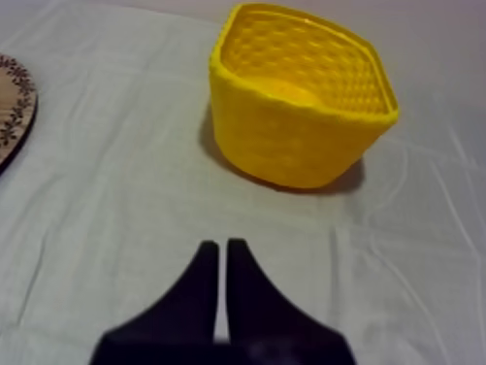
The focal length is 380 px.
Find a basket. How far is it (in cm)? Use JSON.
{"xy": [305, 108], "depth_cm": 28.6}
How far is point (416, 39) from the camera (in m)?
0.596
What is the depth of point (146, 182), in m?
0.340
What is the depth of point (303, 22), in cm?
44.2
